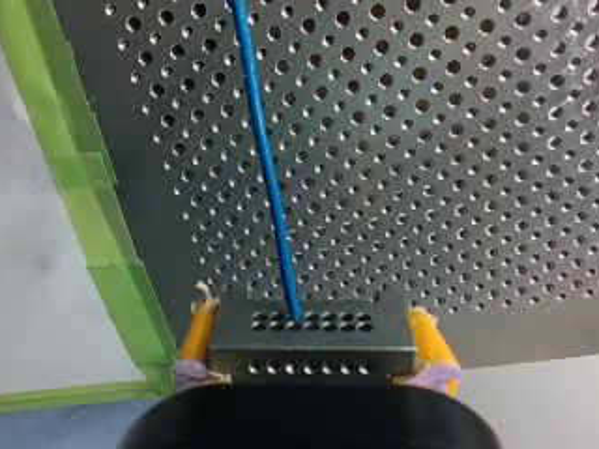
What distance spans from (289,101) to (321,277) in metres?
0.139

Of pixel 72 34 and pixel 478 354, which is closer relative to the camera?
pixel 72 34

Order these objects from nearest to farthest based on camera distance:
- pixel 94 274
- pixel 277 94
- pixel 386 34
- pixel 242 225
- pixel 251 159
pixel 386 34, pixel 277 94, pixel 251 159, pixel 242 225, pixel 94 274

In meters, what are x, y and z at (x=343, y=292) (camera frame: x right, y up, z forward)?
(0.034, -0.053, 0.436)

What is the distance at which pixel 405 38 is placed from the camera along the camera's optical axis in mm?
332

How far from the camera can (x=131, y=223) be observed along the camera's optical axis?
410mm

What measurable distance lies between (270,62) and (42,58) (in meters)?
0.139

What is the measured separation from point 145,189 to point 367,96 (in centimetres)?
16.5

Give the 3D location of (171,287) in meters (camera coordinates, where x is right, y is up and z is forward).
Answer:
(-0.100, -0.049, 0.440)

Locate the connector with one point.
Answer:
[309,328]

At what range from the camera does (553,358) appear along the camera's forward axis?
461 mm

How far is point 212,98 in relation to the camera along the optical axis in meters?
0.357

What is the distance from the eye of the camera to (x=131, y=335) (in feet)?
1.541

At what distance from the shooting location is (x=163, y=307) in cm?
45.2

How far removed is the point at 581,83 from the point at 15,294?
17.19 inches

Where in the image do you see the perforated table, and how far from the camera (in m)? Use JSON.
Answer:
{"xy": [515, 141], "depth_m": 0.362}

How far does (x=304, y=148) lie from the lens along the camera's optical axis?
1.220ft

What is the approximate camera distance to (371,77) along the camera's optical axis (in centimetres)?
34.5

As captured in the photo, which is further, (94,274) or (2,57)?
(94,274)
